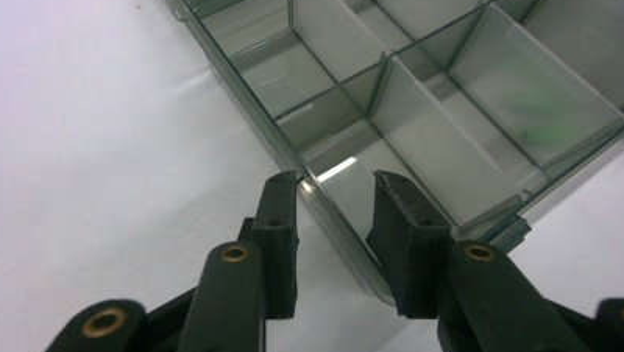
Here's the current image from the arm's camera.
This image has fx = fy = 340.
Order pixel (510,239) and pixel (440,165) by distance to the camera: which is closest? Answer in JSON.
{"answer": "pixel (510,239)"}
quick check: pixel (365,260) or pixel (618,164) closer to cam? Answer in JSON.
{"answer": "pixel (365,260)"}
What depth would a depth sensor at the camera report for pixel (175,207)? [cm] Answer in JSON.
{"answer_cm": 13.6}
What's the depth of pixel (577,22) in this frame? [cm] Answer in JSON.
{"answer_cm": 15.0}
